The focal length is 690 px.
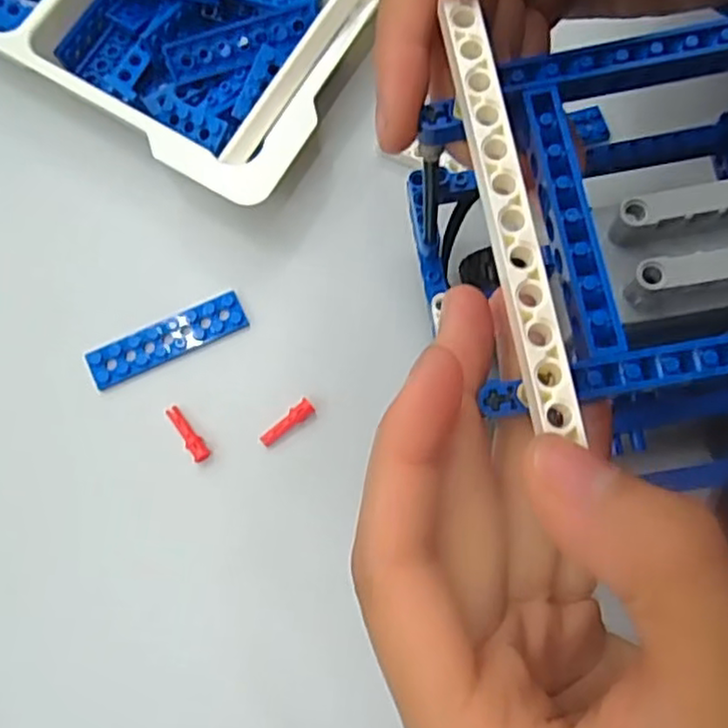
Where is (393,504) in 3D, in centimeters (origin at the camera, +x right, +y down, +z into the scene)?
(0.6, 2.7, 13.4)

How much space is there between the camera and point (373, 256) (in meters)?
0.289

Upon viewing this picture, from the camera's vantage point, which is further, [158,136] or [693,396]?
[158,136]

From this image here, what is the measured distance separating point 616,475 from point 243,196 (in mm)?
190

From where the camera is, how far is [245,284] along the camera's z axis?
0.942 feet

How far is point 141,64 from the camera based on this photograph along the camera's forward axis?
11.55 inches

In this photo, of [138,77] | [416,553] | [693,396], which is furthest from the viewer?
[138,77]

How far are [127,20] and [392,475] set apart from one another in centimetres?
25.7

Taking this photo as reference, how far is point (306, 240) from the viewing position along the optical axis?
287 millimetres

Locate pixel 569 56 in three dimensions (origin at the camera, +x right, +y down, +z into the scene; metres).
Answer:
(0.047, -0.071, 0.161)

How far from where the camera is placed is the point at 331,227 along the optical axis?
0.287 m

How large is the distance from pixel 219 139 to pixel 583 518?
0.220 metres

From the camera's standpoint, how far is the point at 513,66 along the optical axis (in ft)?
0.526

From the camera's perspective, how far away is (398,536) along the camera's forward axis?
0.132 meters

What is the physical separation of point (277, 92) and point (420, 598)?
21.3 centimetres

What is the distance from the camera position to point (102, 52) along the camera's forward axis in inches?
11.71

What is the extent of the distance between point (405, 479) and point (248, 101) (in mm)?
203

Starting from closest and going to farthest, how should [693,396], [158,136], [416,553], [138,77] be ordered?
1. [416,553]
2. [693,396]
3. [158,136]
4. [138,77]

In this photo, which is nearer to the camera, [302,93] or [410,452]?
[410,452]

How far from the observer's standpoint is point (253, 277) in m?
0.286

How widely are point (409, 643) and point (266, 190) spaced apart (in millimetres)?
187

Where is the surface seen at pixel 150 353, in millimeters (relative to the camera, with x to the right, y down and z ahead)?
(-85, -4, 275)

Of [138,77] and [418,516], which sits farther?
[138,77]
